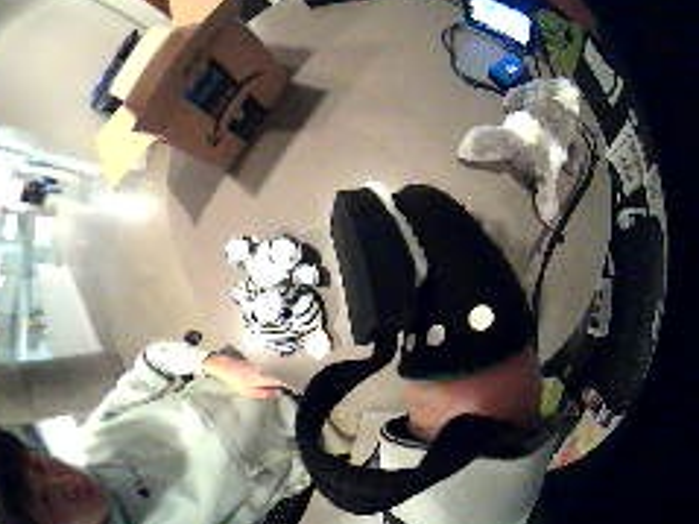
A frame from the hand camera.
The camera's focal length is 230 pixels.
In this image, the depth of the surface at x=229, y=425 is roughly 35 cm.
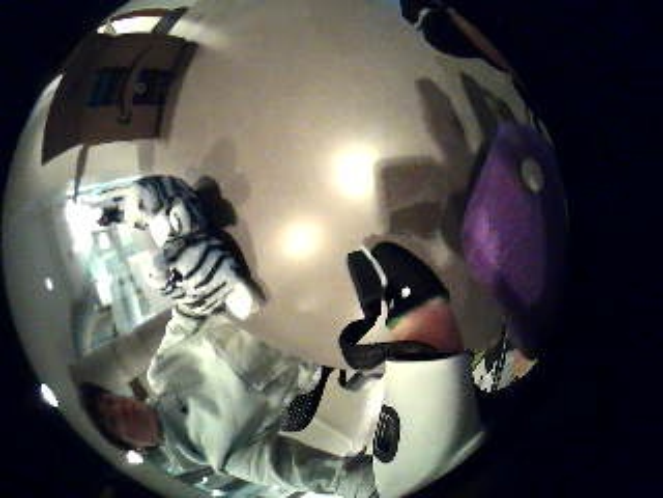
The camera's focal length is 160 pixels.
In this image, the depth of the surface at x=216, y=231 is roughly 17 cm.
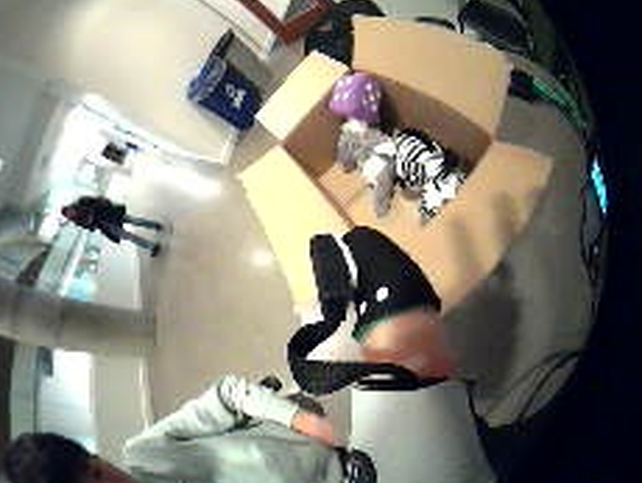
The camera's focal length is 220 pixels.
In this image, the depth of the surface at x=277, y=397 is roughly 49 cm.
